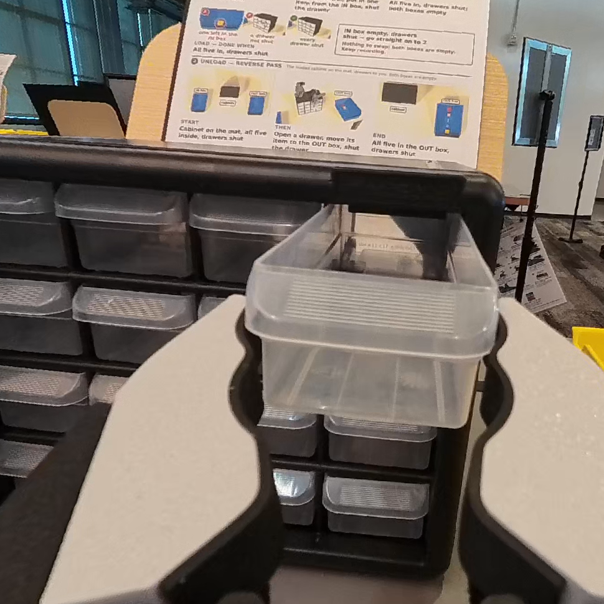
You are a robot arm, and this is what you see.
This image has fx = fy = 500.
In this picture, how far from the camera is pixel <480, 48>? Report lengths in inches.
Its depth is about 18.0 inches.
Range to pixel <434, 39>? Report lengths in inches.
It's about 18.5 inches away.
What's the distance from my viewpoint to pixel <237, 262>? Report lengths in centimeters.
Approximately 23.9 centimeters.
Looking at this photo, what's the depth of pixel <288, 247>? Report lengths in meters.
I'd say 0.138 meters.
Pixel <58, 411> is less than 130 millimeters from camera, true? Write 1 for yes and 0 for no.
0
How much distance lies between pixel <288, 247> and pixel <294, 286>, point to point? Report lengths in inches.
Around 1.2 inches.
